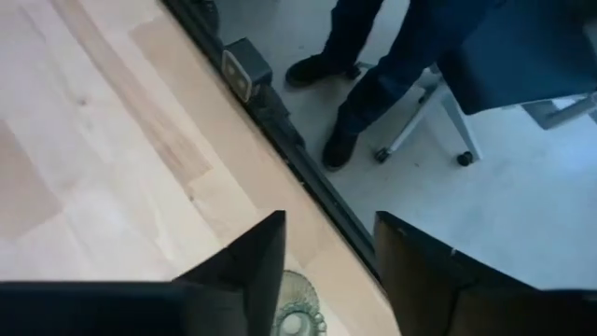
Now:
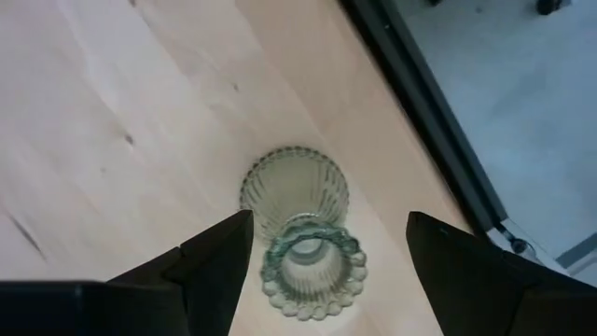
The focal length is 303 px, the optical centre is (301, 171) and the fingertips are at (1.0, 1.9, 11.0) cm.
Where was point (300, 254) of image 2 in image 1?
[289, 334]
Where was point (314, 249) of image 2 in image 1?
[300, 331]
